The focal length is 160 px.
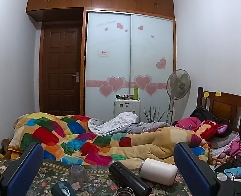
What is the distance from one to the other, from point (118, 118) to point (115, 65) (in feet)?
3.996

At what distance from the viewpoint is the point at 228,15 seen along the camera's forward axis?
1.184 metres

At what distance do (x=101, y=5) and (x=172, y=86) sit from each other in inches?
64.41

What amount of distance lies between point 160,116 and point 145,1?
195.3cm

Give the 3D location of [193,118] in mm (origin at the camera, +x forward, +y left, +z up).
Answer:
(1570, -796, -221)

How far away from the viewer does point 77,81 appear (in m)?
2.848

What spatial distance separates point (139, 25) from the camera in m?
2.320

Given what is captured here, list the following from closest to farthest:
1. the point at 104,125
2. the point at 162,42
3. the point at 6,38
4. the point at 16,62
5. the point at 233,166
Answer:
the point at 233,166 < the point at 104,125 < the point at 6,38 < the point at 16,62 < the point at 162,42

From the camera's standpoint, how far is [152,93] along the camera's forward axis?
2497 millimetres

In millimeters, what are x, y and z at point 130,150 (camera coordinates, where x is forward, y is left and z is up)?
(924, -62, -320)

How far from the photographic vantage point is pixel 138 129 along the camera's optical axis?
3.586 feet

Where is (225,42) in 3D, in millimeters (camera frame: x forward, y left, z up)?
(1304, -1133, 588)

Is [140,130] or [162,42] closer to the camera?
[140,130]

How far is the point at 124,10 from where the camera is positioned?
2.214 m

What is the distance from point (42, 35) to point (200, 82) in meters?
2.861

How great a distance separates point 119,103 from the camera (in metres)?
2.124

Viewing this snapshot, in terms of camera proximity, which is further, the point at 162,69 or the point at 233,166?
the point at 162,69

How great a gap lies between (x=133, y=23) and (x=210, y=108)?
169.6 cm

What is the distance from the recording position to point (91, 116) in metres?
2.399

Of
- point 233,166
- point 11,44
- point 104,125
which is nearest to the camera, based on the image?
point 233,166

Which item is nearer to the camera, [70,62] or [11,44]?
[11,44]

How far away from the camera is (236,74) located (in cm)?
120.6

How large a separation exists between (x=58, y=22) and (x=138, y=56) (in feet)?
5.624
